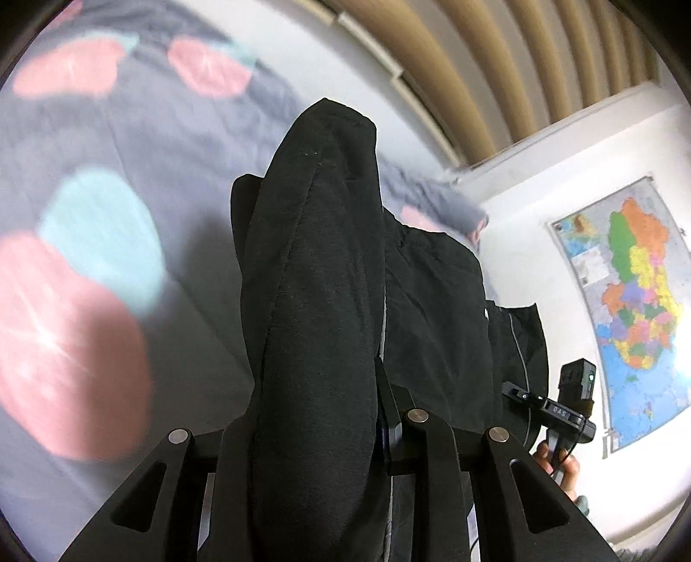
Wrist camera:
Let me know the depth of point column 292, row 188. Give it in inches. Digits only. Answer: 4.7
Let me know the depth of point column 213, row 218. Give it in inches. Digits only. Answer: 10.7
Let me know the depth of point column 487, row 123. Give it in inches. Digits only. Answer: 25.2
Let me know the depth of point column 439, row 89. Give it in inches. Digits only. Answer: 20.8
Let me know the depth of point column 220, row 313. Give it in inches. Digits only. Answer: 9.5
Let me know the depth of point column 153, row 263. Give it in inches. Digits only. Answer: 8.1
